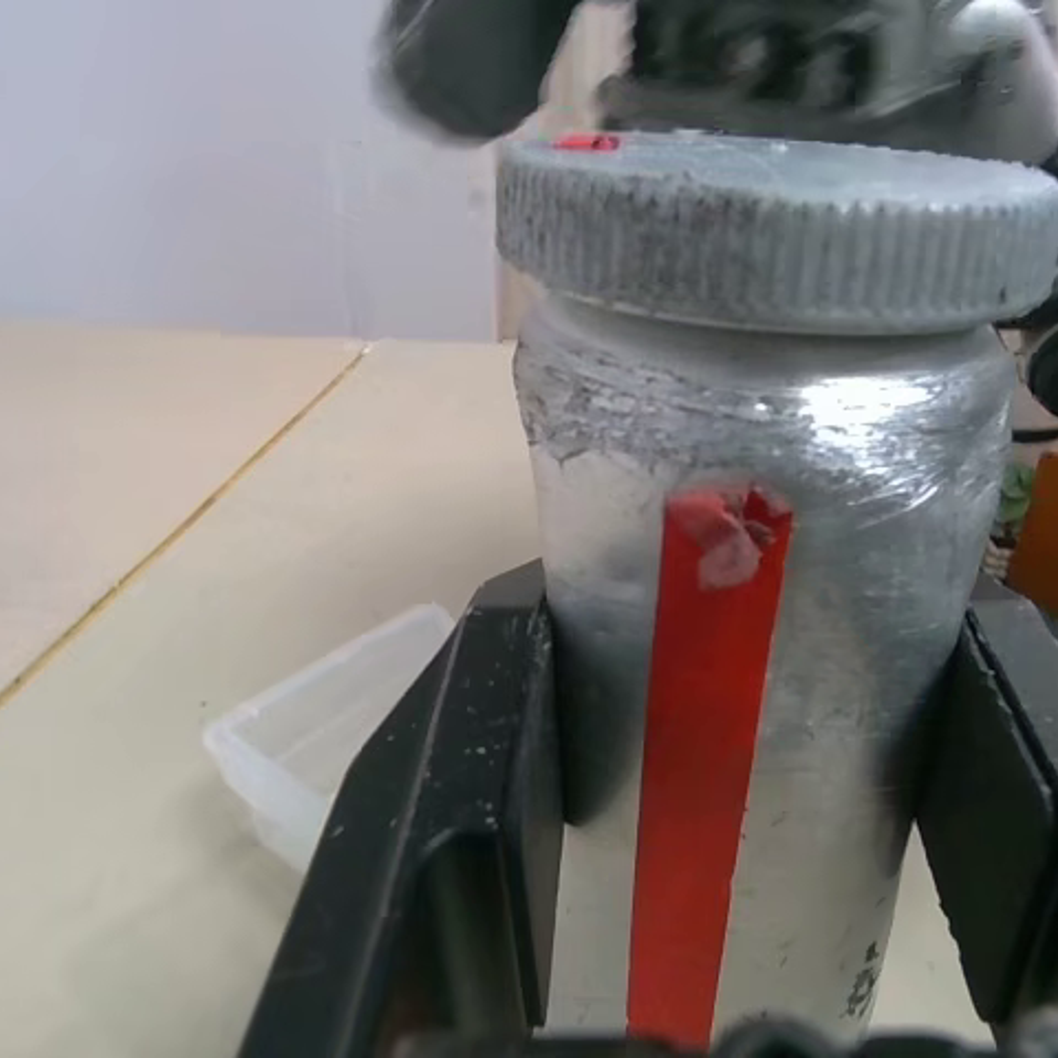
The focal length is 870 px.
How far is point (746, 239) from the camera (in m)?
0.057
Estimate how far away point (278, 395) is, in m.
0.539
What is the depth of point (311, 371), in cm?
57.5
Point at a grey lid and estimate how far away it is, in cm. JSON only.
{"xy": [776, 219], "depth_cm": 5.7}
